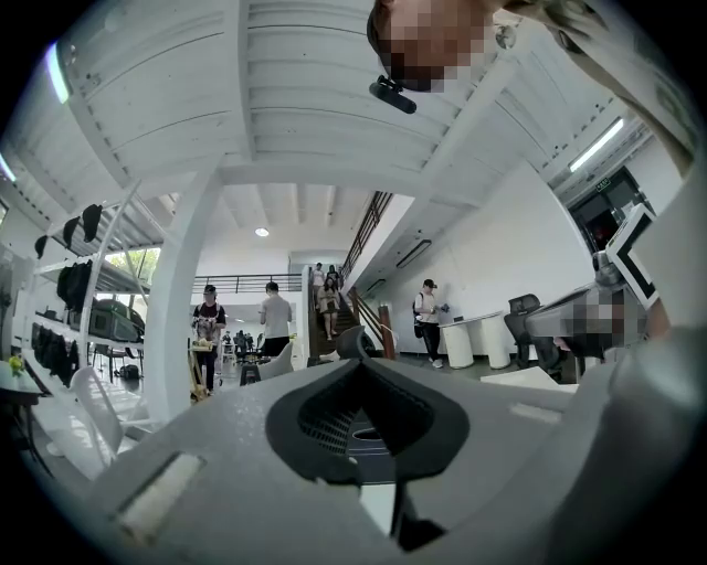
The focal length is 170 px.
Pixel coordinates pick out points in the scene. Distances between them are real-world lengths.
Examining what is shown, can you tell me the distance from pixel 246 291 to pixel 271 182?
16.592ft

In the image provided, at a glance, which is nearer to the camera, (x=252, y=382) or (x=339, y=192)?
(x=252, y=382)

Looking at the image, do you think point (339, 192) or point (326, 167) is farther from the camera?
point (339, 192)

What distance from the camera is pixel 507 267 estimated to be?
1.880 meters

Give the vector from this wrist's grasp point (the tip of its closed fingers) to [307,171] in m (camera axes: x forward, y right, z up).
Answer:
(1.344, -0.488, 1.126)

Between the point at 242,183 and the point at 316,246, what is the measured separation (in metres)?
5.115

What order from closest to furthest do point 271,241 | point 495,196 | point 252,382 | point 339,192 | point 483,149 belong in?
1. point 252,382
2. point 483,149
3. point 495,196
4. point 339,192
5. point 271,241

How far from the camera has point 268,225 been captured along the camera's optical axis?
20.024 ft

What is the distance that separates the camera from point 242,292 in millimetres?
5253

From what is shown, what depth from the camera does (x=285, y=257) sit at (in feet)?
19.953

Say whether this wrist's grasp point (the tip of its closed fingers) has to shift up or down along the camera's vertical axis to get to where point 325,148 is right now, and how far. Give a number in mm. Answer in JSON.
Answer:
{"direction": "up", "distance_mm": 1419}

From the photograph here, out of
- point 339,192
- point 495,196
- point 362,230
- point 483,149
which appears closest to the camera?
point 483,149

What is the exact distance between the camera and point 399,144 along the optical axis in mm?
1471

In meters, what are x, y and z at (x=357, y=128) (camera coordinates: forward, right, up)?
(1.295, 0.015, 1.475)

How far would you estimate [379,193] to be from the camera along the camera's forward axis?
10.617ft

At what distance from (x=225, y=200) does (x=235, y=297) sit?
3.340m

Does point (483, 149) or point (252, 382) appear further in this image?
point (483, 149)

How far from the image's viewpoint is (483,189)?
80.31 inches

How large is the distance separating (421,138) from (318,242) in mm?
5649

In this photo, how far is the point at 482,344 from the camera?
228.7 cm

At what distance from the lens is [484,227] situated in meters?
2.203

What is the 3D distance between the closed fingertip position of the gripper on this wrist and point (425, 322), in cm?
335.5

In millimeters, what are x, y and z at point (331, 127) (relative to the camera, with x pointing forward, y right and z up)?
(1257, -229, 1458)

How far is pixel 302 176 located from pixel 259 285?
5099 mm

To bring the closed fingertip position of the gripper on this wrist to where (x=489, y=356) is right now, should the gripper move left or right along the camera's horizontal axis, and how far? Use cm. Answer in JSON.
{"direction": "right", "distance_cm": 182.4}

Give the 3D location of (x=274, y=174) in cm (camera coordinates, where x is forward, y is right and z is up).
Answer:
(140.7, -81.5, 104.4)

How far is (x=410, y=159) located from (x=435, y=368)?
3.249 metres
